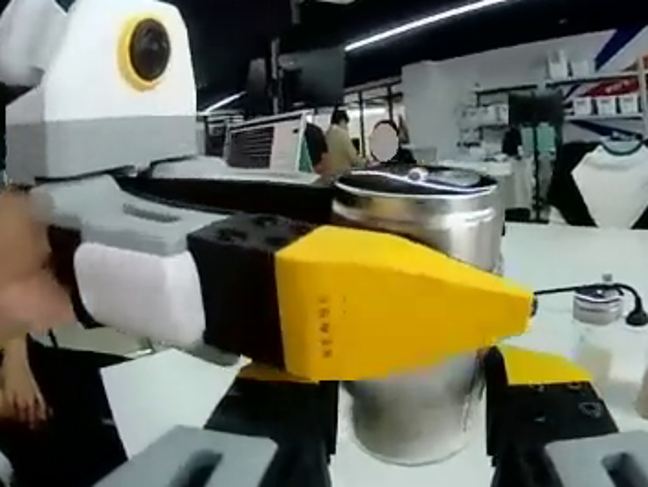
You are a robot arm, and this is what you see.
Tell me how far it is between the bottle @ (417,223) and the point at (402,63). Use feet.
Answer: 20.4 feet or so.
Along the viewing direction, how far away is the point at (557,129) (feet)?
Answer: Somewhere near 11.2 feet.
Does the camera see the point at (424,65) at a greater distance than the bottle @ (417,223)? (yes/no)
Answer: yes
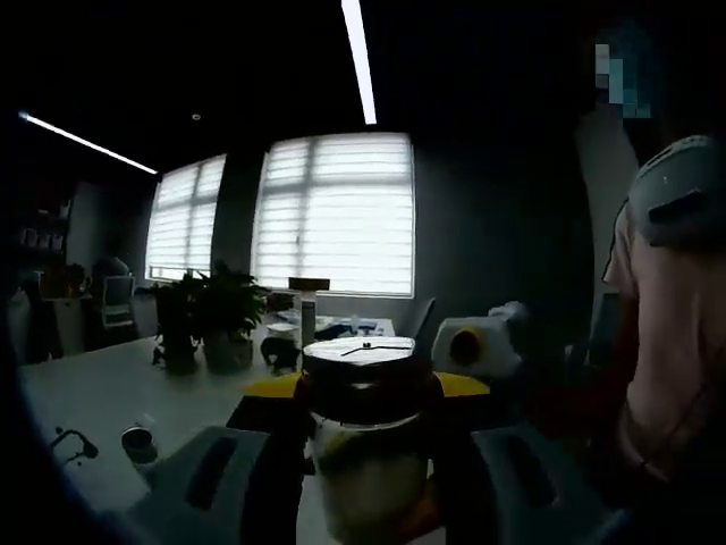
Tell me how far it is between the point at (372,296) and the point at (528,246). Use feet.
Answer: 5.3 feet or so.
Along the viewing direction, how far away is the point at (551,265) (feet)?
Answer: Somewhere near 6.2 feet.
Does the camera see the point at (309,177) at a greater distance than the point at (528,246)? (yes/no)
Answer: yes
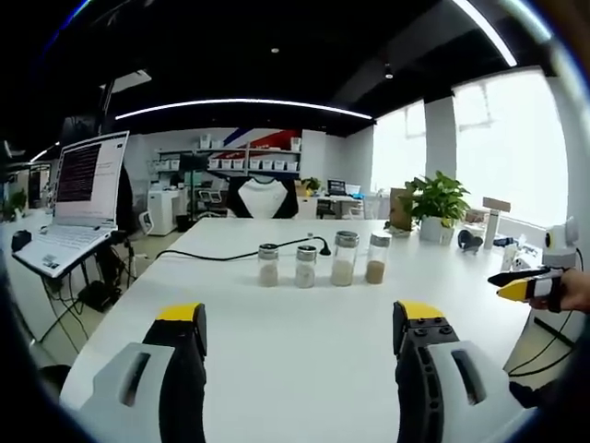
Tell me how far it is between the point at (434,233) and the point at (247,331). Use feet.
Answer: 3.1 feet or so.
Along the viewing direction, how far away is the potted plant @ (436,201) (feet)?
Answer: Somewhere near 2.6 feet.
Does the camera see the bottle @ (374,259) at a greater distance than the long white table @ (303,314)? (yes/no)
Answer: yes
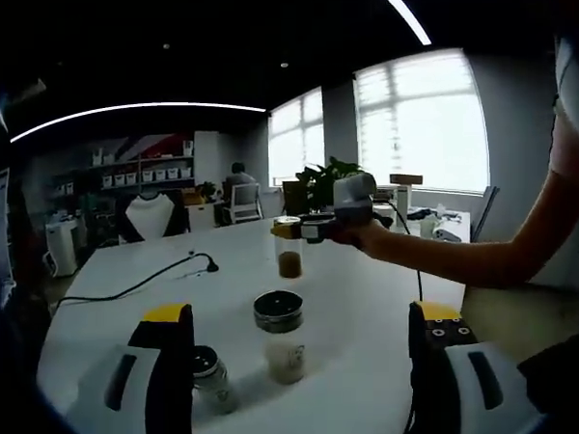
Tell me how far it is between the white table @ (373,306) and the point at (412,197). Use feet.
Answer: 7.1 feet or so.
Along the viewing direction, how far away is the point at (367,155) (feet)?
Answer: Somewhere near 8.3 feet.
Does the camera see the point at (297,315) at a greater distance than the white table @ (373,306)? (yes/no)
Answer: no
